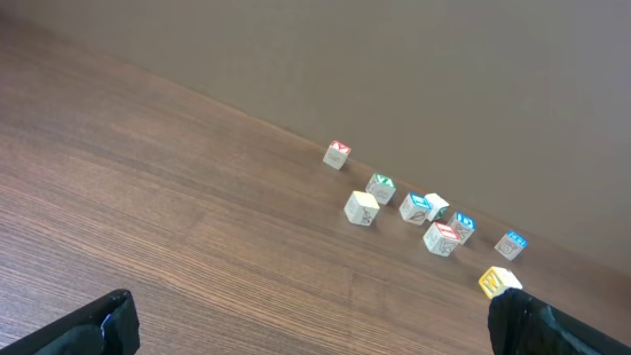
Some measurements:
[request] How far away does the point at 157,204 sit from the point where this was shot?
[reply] 14.1 in
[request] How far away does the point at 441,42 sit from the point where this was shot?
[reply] 21.4 in
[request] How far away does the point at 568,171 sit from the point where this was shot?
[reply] 24.2 in
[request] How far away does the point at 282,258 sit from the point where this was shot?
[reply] 14.4 in
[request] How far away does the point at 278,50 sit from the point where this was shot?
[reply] 22.7 in
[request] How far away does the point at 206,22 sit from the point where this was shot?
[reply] 22.4 in
